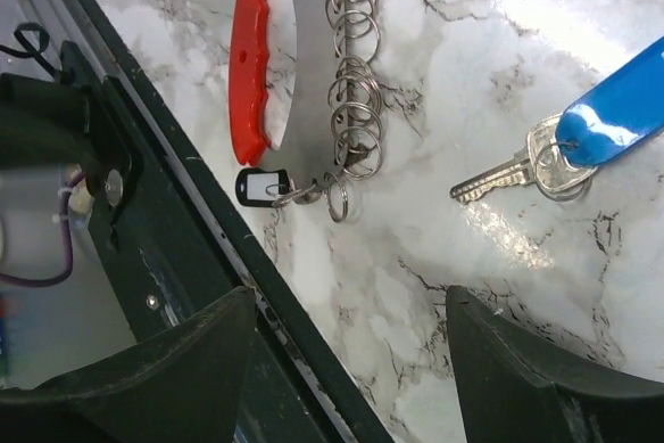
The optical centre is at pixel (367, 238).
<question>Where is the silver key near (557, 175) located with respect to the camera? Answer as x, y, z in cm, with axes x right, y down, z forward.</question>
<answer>(6.3, -2.1, 14.7)</answer>
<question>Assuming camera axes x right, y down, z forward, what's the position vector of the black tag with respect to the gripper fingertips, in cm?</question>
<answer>(-5.4, -4.8, 9.8)</answer>
